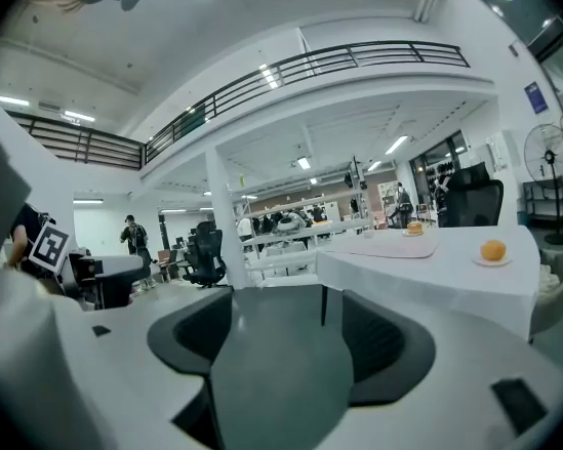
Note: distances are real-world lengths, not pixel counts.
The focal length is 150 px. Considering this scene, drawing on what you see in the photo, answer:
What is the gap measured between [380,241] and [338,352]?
838mm

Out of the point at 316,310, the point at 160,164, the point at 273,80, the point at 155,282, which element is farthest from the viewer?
the point at 155,282

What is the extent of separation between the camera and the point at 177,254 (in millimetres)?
4215

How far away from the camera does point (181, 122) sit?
8.921 ft

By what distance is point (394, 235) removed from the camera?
37.44 inches

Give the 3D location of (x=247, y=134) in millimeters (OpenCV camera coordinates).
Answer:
(-546, -1422, 2178)

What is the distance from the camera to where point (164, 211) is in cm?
446.4

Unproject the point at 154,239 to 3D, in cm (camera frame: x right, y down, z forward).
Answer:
(-411.9, 53.1, 421.8)

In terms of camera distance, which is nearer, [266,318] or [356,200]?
[266,318]

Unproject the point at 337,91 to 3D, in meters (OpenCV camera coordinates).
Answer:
(0.775, -1.828, 1.607)

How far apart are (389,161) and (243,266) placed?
5.201 metres

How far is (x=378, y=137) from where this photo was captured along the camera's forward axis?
3.323 m

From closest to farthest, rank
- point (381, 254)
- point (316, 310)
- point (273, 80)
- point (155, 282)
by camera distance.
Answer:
point (381, 254), point (316, 310), point (273, 80), point (155, 282)

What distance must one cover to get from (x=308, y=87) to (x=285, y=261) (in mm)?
2607

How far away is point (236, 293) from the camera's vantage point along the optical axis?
2.314 m

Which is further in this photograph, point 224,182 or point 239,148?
point 239,148

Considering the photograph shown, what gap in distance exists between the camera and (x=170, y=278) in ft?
12.979

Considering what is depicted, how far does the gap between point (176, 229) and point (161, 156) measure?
2.737 metres

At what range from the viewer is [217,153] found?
2.329m

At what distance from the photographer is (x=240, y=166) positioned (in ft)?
13.102

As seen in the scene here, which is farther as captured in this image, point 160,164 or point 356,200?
point 160,164

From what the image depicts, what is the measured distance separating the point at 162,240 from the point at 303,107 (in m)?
5.517

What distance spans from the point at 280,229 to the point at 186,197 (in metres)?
3.993
